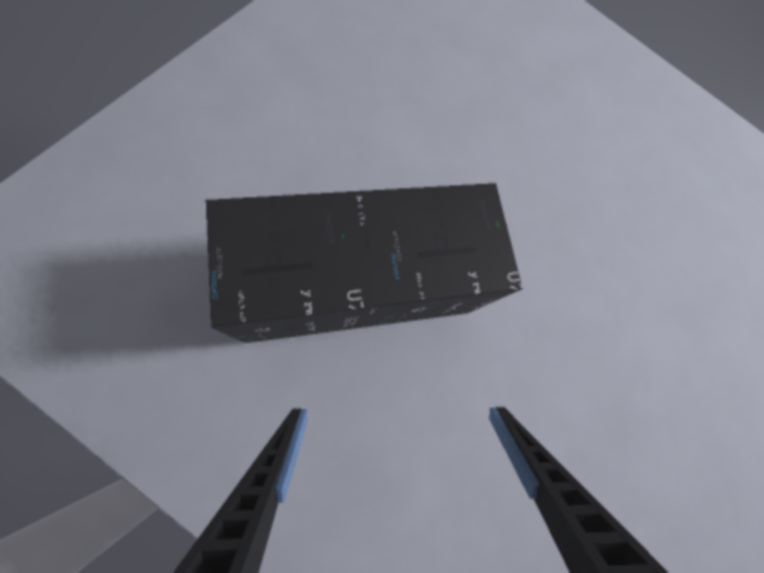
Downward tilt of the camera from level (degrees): 73
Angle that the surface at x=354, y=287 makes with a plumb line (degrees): 90
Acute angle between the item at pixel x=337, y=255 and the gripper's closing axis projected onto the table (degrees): 9
